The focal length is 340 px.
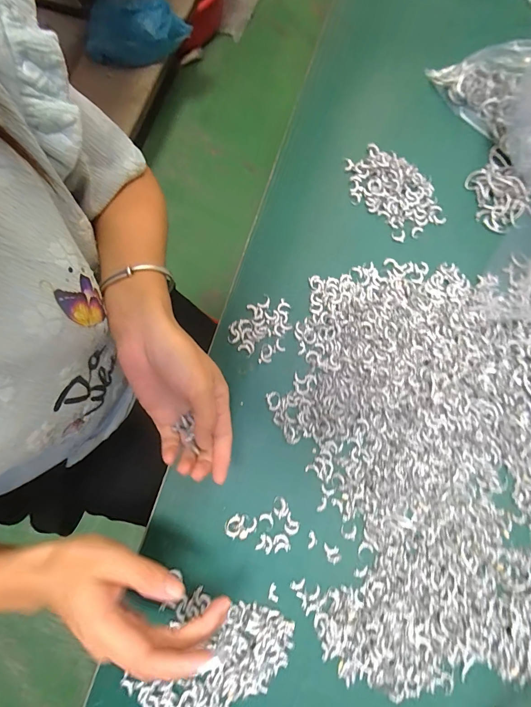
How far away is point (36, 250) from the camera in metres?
0.212

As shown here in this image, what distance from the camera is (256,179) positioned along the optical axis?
108.2 centimetres

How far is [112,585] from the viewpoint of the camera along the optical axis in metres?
0.244

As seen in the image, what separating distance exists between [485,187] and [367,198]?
0.429ft

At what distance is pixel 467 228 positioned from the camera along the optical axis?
365 millimetres

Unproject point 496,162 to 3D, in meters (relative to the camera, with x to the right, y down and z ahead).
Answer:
(0.261, -0.217, 0.368)

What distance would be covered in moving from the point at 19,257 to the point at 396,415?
1.046 feet

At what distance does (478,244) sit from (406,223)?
3.18 inches

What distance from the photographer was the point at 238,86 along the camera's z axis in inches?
48.33

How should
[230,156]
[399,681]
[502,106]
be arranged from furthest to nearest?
1. [230,156]
2. [502,106]
3. [399,681]

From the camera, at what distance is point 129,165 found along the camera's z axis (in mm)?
317

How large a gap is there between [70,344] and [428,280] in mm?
337

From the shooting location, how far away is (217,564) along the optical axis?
314 mm

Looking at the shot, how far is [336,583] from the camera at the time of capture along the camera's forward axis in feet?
1.026

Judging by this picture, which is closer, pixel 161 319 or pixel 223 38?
pixel 161 319

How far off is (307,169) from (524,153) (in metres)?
0.234

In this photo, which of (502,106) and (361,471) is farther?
(502,106)

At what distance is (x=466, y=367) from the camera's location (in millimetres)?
325

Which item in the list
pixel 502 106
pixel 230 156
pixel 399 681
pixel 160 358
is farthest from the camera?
pixel 230 156

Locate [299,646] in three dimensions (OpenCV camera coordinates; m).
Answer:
(0.030, 0.255, 0.306)

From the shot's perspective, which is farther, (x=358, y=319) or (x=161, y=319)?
(x=358, y=319)

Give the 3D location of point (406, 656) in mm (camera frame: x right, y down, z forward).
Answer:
(123, 264, 304)

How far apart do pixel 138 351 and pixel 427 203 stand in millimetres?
334
